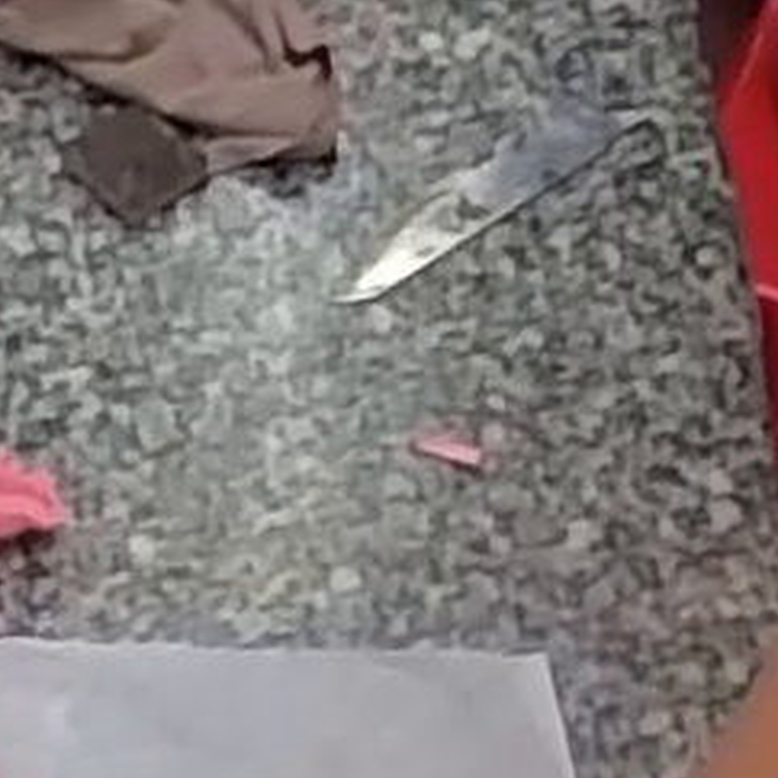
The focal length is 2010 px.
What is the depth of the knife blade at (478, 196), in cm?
53.1
